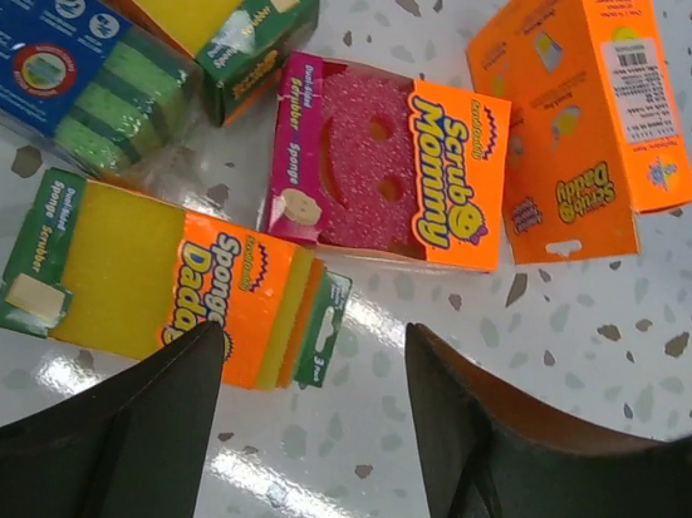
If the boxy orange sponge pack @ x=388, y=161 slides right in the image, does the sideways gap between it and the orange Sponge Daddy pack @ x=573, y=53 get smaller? yes
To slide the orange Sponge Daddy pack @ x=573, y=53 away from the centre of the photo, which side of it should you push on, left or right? left
